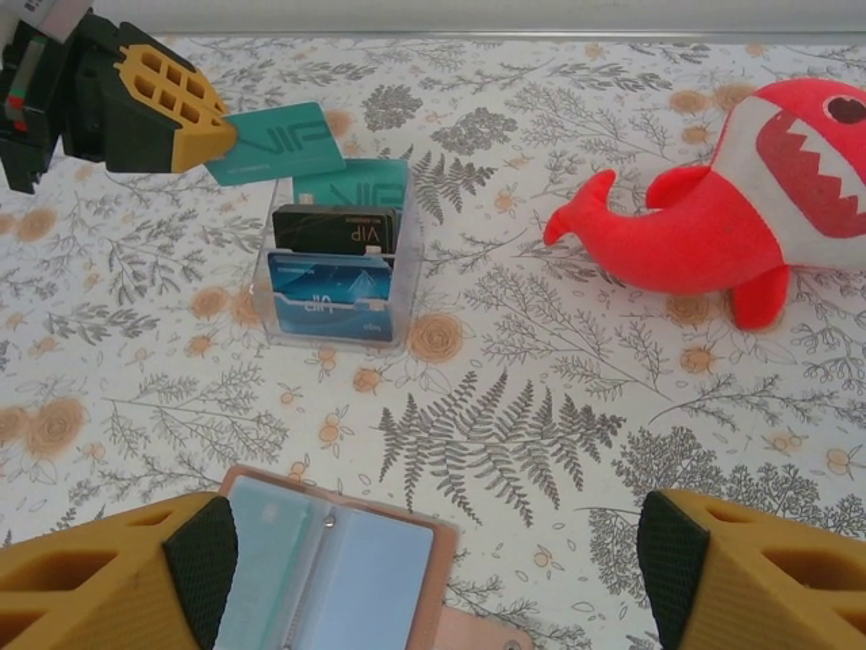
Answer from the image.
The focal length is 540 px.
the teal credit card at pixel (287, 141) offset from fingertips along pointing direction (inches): 10.4
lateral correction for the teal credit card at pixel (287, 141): left
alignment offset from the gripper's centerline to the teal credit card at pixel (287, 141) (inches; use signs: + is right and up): (-3.5, 1.1)
